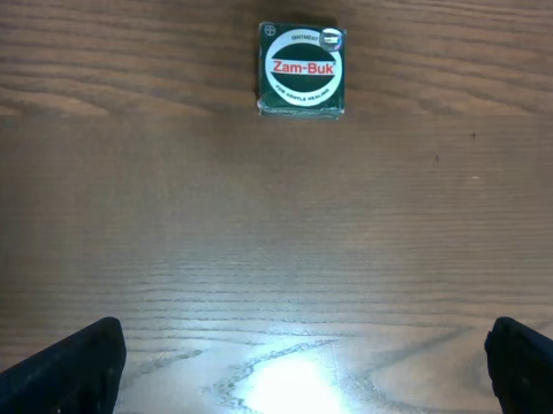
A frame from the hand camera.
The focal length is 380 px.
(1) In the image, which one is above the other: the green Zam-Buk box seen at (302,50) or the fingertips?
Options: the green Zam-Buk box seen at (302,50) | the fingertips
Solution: the green Zam-Buk box seen at (302,50)
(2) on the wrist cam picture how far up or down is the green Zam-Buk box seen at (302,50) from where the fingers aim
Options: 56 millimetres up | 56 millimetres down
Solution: 56 millimetres up
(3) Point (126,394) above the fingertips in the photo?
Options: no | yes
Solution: no
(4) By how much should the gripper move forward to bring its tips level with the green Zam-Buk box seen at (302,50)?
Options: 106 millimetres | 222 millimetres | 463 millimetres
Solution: 222 millimetres
